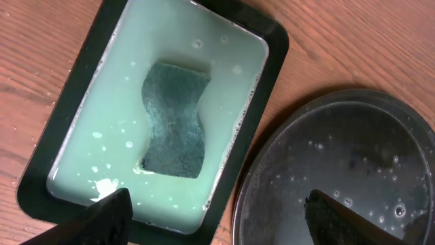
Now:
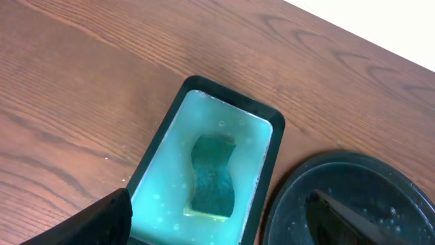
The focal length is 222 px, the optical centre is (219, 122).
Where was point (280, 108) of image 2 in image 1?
[284, 18]
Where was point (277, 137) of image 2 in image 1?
[274, 65]
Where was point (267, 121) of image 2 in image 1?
[262, 39]
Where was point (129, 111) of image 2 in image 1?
[36, 15]
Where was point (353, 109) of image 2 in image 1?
[388, 25]
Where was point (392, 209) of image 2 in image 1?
[395, 157]
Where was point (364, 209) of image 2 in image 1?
[364, 159]
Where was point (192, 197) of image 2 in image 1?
[145, 152]
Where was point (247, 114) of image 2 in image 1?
[232, 27]
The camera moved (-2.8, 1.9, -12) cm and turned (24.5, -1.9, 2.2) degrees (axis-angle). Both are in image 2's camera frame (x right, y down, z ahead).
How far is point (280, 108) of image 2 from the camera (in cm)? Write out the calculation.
Match in image 1: (284, 18)
Lens distortion: small
With the camera's turn undone = (284, 18) rotated by (-24.5, 1.9, -2.2) degrees = (283, 117)
Disparity in y = 117 − 108 = 9 px, too small to triangulate
Estimated depth ≈ 43.7 cm
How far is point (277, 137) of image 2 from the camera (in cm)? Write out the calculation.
Match in image 1: (274, 65)
Lens distortion: small
With the camera's turn undone = (274, 65) rotated by (-24.5, 1.9, -2.2) degrees = (281, 159)
Disparity in y = 159 − 137 = 22 px
Pixels from centre = 159 − 122 = 37 px
Depth = (focal length × move down − pixels from centre × move ahead) ÷ disparity = (222 × 1.9 − 37 × (-12)) ÷ 22 = (421.8 − (-444)) ÷ 22 = 865.8 ÷ 22 = 39.4 cm
